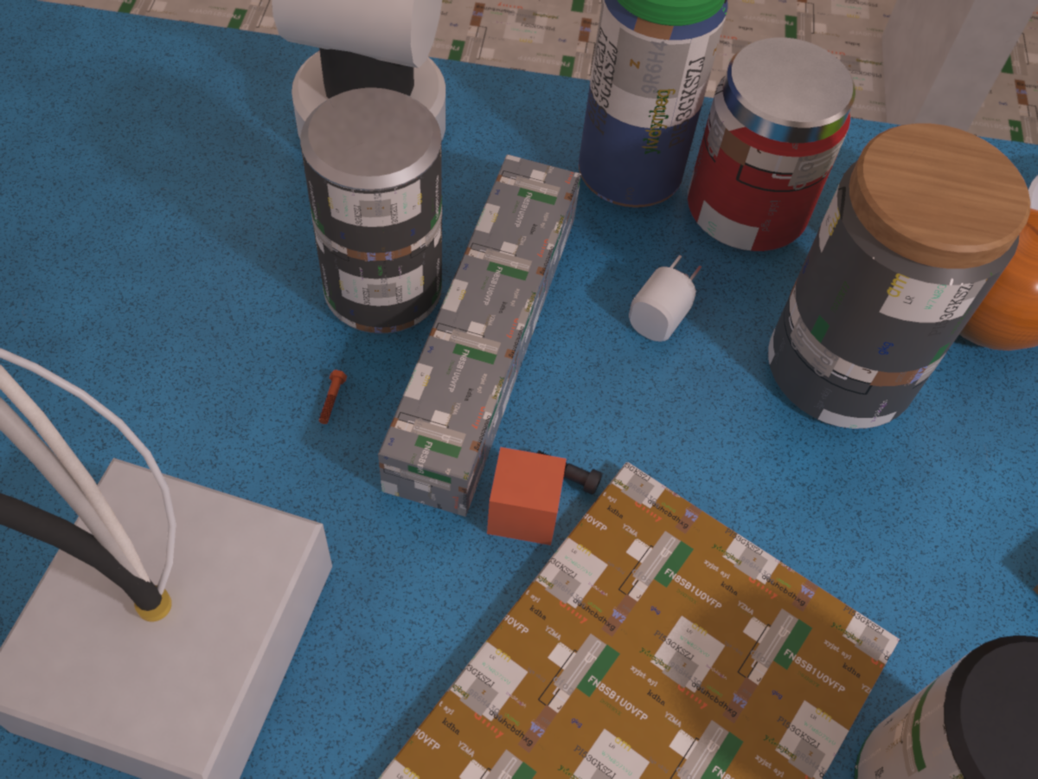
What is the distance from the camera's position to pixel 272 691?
47.1 centimetres

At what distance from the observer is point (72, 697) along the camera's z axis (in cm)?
42.5

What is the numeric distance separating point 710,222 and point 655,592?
0.233 m

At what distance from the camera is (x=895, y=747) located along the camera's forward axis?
42.9cm

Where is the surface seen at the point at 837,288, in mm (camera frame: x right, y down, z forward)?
(148, -47, 499)

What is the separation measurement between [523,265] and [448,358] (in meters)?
0.072

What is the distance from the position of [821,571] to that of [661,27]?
0.925 ft

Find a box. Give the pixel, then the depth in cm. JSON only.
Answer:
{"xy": [479, 338], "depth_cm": 54.2}

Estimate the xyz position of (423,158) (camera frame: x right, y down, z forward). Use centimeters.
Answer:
(-4.4, -10.7, 49.6)

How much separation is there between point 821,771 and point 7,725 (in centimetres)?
34.7

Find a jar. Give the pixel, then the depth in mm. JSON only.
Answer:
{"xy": [770, 143], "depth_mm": 564}

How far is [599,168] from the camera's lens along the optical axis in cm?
62.8

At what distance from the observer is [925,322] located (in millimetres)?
487

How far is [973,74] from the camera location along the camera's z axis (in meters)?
1.627

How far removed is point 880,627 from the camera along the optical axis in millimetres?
503

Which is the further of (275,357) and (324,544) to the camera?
(275,357)

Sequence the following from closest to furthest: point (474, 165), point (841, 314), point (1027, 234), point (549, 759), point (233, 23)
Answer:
point (549, 759), point (841, 314), point (1027, 234), point (474, 165), point (233, 23)

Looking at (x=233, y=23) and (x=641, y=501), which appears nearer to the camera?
(x=641, y=501)

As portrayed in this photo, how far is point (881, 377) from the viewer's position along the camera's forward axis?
52.6cm
